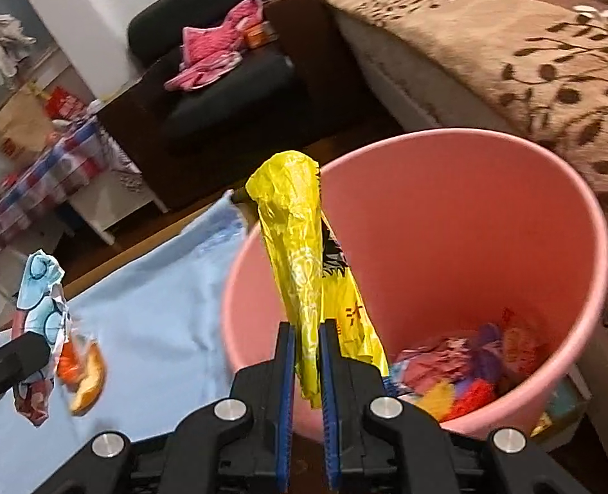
Prompt: which is nearer, the spot at column 272, row 191 or the spot at column 231, row 401
Response: spot at column 231, row 401

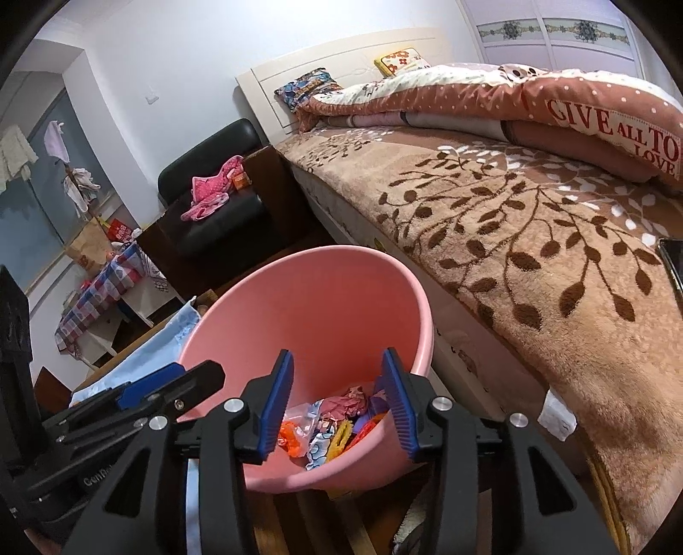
Prompt: which is nearer, the spot at column 257, row 152 or the spot at column 208, row 131
Response: spot at column 257, row 152

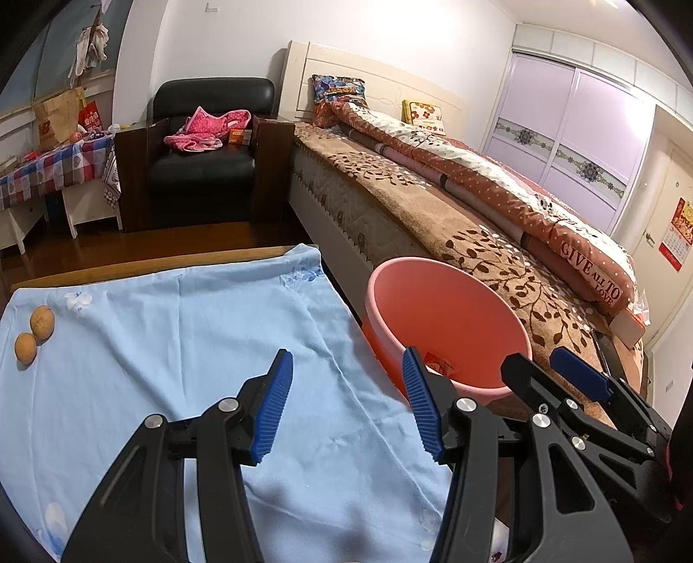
Prompt: which is nearer, the spot at column 248, row 277 or the spot at column 333, row 432
Response: spot at column 333, row 432

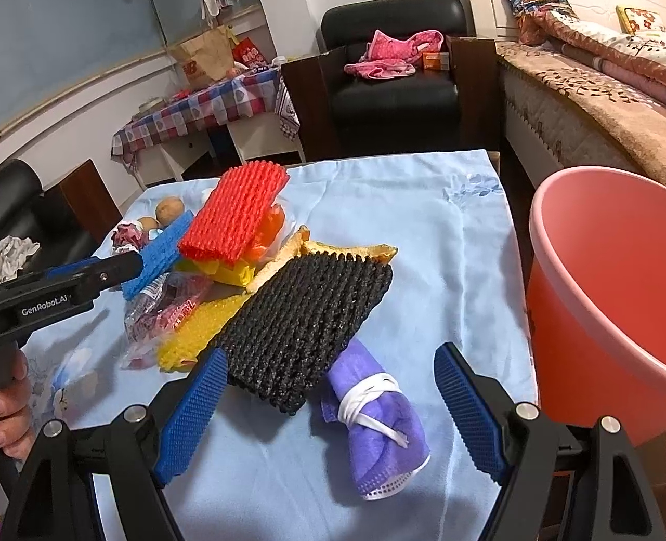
Prompt: which is nearer, the spot at column 553, row 122 or the spot at column 500, row 375
Response: spot at column 500, row 375

